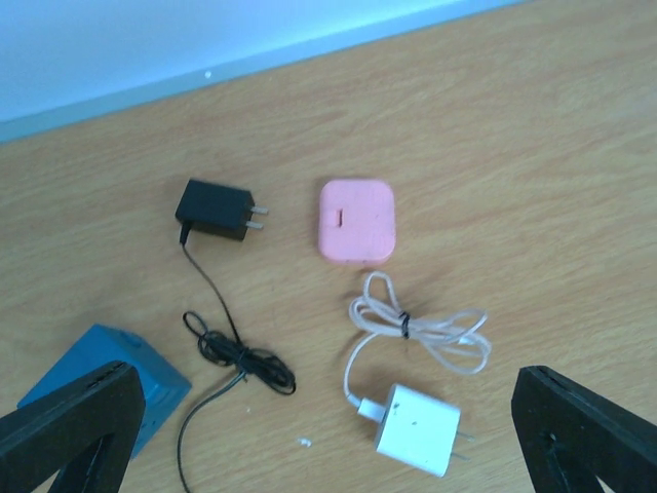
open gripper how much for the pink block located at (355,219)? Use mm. Around 57 millimetres, I'd say.
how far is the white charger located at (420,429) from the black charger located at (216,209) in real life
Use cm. ~20.2 centimetres
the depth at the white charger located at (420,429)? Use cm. Looks like 24.2 centimetres.
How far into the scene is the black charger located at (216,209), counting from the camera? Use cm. 29.4 centimetres or so.
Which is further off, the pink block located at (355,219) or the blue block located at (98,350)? The pink block sits farther back.
